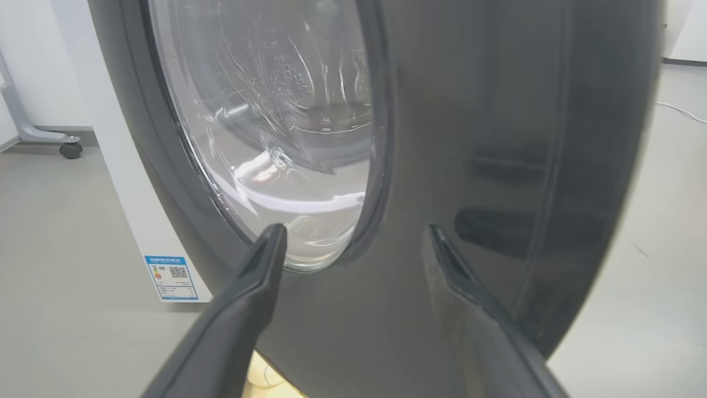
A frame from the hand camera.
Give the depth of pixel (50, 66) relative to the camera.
Roughly 1003 millimetres.

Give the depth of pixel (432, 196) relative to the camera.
Roughly 112 millimetres.

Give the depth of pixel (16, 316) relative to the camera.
Roughly 625 millimetres.

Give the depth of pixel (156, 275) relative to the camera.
Roughly 585 millimetres.

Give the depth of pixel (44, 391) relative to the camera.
Roughly 522 millimetres.

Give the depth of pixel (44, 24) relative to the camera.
Roughly 932 millimetres.

